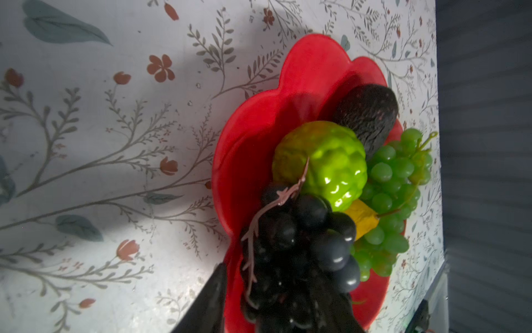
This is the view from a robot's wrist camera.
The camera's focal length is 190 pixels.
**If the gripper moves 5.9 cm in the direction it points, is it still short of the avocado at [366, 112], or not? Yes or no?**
Yes

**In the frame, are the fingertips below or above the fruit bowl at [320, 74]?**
In the frame, the fingertips are below the fruit bowl at [320, 74].

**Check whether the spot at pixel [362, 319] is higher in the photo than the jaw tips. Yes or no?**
No.

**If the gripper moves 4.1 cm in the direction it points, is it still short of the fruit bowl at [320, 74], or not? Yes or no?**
Yes

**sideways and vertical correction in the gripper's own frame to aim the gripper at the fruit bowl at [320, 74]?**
Move the gripper 4.6 cm right and 8.2 cm up.

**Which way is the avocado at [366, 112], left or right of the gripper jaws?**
Should be right.

